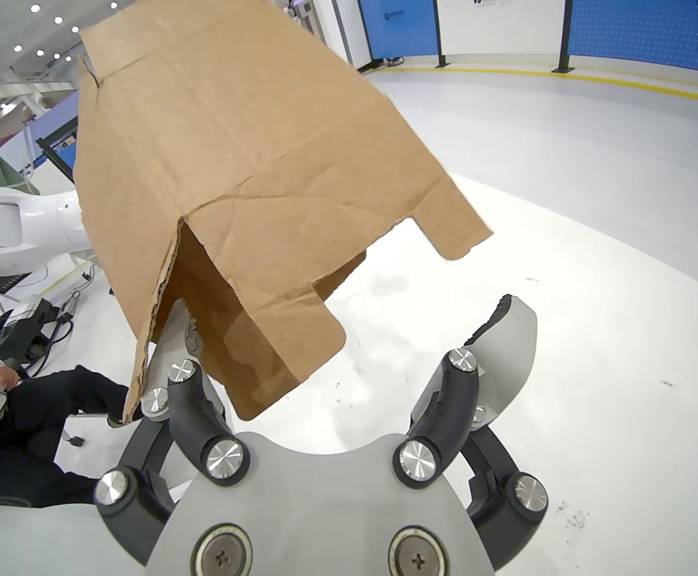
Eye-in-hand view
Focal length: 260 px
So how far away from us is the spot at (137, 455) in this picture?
7.5 centimeters
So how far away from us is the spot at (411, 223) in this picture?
49.8 centimeters
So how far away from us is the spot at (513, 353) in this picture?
7.5 centimeters
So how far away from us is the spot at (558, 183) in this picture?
133.0 centimeters
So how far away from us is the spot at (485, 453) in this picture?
7.5 centimeters
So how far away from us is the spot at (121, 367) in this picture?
154.7 centimeters
